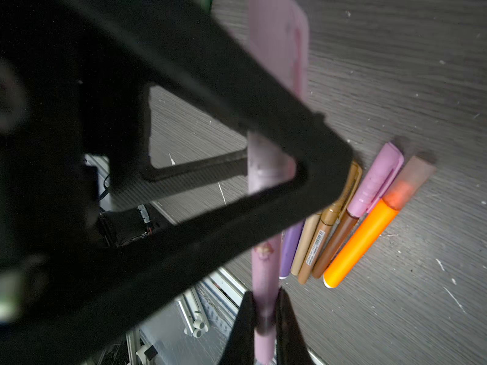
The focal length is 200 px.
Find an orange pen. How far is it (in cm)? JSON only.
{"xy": [419, 170], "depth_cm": 13.4}
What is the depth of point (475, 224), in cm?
13.5
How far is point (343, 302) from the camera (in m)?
0.209
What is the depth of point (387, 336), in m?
0.190
